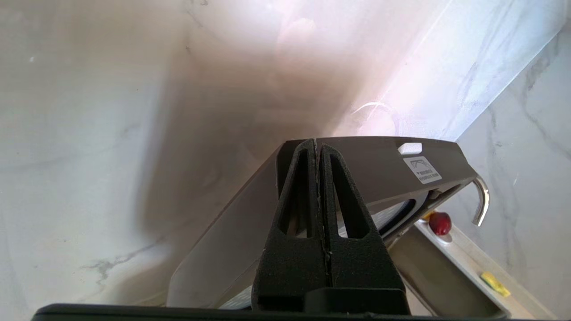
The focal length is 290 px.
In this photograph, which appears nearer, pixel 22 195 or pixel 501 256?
pixel 22 195

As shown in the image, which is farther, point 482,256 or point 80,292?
point 482,256

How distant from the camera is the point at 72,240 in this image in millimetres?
249

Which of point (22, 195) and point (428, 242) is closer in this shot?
point (22, 195)

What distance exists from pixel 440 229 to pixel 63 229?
0.858m

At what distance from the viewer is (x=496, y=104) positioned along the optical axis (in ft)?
2.519

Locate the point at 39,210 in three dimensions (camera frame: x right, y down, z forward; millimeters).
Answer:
(-182, 33, 216)

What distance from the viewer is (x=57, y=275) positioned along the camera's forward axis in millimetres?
261

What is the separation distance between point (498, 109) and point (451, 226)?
1.131 ft

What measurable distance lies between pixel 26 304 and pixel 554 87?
3.347 ft

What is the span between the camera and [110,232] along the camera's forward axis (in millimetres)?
272

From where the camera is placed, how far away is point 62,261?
0.840 ft

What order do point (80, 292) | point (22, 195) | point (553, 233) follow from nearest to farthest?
point (22, 195), point (80, 292), point (553, 233)

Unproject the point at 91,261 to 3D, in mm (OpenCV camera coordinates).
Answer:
(-186, 91, 278)

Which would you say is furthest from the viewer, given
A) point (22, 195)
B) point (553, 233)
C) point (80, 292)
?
point (553, 233)

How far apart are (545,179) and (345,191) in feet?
2.916

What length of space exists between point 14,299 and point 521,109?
0.998 meters

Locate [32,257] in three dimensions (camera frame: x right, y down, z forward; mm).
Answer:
(-204, 74, 235)

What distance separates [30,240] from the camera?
0.225 m

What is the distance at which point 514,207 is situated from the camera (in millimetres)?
778

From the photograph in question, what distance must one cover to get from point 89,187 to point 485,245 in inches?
38.20

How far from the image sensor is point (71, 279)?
0.276m

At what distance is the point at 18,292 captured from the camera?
246 millimetres
